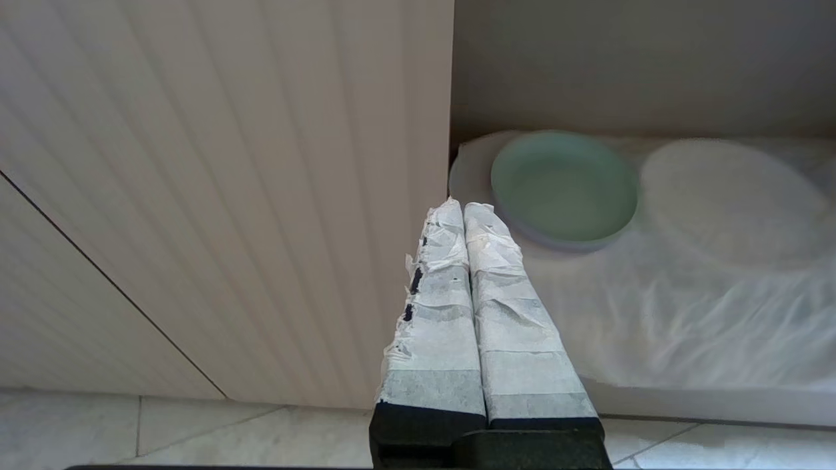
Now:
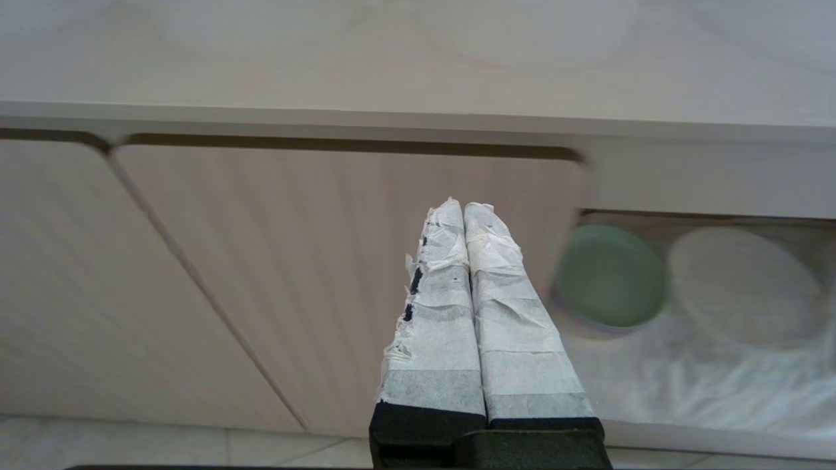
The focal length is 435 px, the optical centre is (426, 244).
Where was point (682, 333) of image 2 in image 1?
[656, 254]
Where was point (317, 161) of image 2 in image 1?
out of view
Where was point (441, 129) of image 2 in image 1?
out of view
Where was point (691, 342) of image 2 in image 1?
[667, 265]
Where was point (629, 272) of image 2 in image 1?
[592, 188]
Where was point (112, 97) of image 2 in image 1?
out of view
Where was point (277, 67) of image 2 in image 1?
out of view
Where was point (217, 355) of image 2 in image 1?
[67, 280]
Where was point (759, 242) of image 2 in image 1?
[752, 155]
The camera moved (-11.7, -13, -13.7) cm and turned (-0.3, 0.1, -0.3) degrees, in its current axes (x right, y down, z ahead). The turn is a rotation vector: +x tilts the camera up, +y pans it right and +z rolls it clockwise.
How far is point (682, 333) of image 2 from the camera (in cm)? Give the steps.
In image 1: (656, 254)
Lens distortion: small
With the camera's turn undone = (656, 254) rotated by (0.3, -0.1, 0.3) degrees = (655, 253)
Disparity in y = 253 - 333 = -80 px
Pixels from centre = 253 - 244 = 9 px
Depth = (focal length * move down - pixels from centre * move ahead) / disparity = (435 * (-13) - 9 * (-13.7)) / (-80) = (-5655 - (-123.3)) / (-80) = -5531.7 / (-80) = 69.1 cm
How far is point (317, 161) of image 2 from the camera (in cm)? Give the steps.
In image 1: out of view, so can't triangulate
Estimated depth ≈ 34.5 cm
